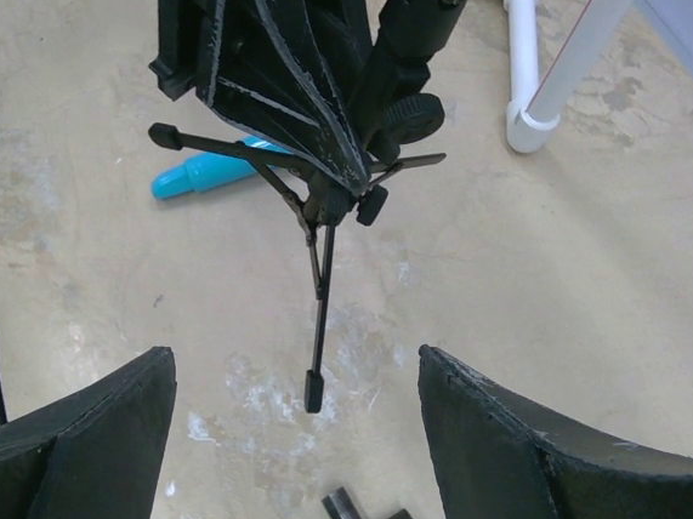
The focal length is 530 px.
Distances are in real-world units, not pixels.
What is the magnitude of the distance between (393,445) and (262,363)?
0.395ft

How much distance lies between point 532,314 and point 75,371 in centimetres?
37.9

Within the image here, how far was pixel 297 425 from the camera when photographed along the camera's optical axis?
1.333 ft

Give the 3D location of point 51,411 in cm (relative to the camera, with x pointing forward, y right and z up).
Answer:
(8.9, -5.3, -2.7)

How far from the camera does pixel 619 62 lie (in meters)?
0.556

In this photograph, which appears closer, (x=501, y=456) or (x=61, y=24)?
(x=501, y=456)

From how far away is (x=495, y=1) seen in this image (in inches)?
22.67

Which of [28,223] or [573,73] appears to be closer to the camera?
[573,73]

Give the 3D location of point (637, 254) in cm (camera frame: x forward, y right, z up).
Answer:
(47.8, 25.2, 0.4)

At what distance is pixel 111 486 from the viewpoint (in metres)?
0.092

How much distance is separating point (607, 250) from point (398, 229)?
0.182 meters

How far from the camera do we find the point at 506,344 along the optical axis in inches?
17.34

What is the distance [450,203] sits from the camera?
0.485m

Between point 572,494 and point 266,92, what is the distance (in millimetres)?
191

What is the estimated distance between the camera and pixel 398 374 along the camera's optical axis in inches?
16.77

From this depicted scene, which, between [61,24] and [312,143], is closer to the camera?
[312,143]

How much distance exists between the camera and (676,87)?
1.797ft

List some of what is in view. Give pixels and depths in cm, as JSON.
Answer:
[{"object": "blue microphone", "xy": [205, 174], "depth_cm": 45.1}]
